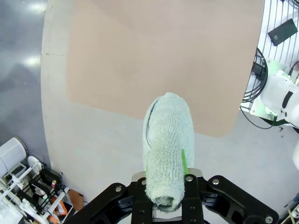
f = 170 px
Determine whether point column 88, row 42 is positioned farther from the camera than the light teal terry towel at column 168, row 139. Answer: Yes
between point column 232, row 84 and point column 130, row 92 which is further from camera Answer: point column 130, row 92
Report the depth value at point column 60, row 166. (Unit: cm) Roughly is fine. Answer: 208
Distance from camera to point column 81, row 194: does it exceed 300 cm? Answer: No
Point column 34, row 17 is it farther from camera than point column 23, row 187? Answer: No
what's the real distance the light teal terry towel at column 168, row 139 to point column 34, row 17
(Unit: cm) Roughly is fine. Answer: 210
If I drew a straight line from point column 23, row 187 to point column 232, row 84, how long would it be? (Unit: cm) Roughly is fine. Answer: 268
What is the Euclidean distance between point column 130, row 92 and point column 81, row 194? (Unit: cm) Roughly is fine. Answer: 233
